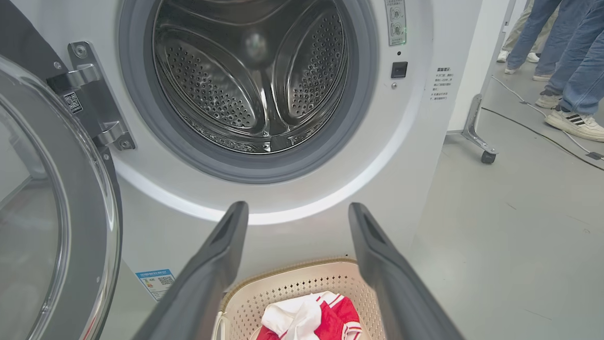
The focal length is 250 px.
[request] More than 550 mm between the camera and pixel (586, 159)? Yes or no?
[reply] yes
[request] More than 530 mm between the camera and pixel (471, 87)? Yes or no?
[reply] yes
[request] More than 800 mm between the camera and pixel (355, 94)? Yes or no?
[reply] no
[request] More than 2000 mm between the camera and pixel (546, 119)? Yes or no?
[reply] no
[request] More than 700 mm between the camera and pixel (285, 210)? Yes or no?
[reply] no
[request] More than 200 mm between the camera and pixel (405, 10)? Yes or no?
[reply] yes
